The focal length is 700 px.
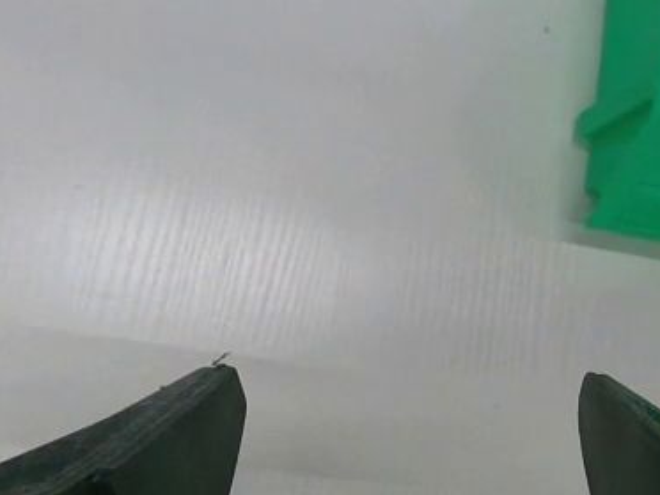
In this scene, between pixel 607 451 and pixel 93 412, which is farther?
pixel 93 412

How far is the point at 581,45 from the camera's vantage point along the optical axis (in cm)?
35.6

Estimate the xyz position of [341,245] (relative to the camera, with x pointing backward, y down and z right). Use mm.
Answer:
(-324, 0, 6)

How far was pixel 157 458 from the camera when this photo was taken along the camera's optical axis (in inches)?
4.18

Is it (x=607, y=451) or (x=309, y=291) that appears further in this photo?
(x=309, y=291)

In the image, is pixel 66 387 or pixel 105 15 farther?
pixel 105 15

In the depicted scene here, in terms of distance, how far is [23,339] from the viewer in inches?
11.87

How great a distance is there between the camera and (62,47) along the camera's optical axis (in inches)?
12.63

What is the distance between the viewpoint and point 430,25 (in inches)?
13.59

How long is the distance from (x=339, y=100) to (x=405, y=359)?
0.409 ft

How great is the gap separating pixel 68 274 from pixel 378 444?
152 millimetres

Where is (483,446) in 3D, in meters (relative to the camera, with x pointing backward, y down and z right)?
(-0.320, 0.095, 0.073)

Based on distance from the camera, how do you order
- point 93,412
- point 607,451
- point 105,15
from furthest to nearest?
1. point 105,15
2. point 93,412
3. point 607,451

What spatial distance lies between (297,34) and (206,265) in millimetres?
115

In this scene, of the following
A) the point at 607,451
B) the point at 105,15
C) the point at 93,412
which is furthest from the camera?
the point at 105,15

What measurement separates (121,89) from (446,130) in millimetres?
147

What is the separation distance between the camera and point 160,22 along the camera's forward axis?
12.91 inches

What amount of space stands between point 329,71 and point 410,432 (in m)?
0.172

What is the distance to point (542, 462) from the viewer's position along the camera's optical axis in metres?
0.323

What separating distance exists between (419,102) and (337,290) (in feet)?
0.327

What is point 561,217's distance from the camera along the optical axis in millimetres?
341

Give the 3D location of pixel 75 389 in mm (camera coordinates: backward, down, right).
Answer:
(-301, 60, -105)

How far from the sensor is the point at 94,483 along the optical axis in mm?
88
